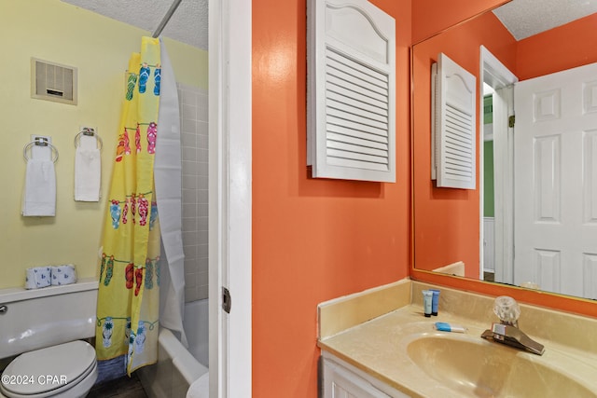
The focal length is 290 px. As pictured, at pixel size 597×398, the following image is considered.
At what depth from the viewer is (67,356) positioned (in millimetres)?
1529

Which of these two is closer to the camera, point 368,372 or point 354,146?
point 368,372

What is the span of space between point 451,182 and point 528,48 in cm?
51

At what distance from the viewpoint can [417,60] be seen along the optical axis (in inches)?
48.2

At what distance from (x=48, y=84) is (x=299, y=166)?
188 centimetres

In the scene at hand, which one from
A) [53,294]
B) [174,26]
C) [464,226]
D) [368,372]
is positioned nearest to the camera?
[368,372]

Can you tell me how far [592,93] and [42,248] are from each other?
2.65m

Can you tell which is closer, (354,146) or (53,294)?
(354,146)

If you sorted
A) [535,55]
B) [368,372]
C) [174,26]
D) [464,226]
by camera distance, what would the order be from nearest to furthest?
1. [368,372]
2. [535,55]
3. [464,226]
4. [174,26]

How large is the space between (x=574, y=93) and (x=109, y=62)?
2446mm

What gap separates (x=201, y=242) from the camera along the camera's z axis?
7.08ft

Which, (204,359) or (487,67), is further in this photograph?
(204,359)

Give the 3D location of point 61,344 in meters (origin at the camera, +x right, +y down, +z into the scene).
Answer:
(-1.35, 0.83, 1.66)

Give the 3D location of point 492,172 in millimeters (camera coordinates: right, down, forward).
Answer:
(695, -94, 1050)

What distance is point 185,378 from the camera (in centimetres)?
134

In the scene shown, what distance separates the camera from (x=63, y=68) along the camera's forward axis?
1827mm

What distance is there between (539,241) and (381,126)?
0.63 metres

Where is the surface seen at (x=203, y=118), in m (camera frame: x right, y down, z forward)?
(-0.71, -0.60, 2.18)

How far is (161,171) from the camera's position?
1628 mm

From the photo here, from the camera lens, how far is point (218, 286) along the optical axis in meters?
0.75

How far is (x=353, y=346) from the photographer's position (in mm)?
861

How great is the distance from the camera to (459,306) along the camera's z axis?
1.06 m

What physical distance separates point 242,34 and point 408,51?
2.62 feet
